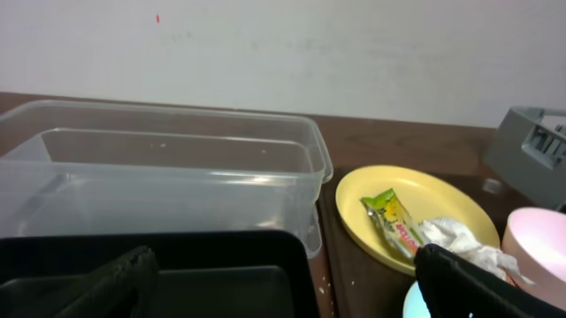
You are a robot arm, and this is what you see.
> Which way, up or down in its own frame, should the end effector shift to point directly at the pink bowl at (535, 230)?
down
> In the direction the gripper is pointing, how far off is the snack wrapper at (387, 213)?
203 millimeters
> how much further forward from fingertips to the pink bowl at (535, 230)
184 millimeters
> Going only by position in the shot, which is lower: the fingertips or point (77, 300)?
point (77, 300)
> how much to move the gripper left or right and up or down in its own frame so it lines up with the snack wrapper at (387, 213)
right by 120 millimeters and down by 132 millimeters
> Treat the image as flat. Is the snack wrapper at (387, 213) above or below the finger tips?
above
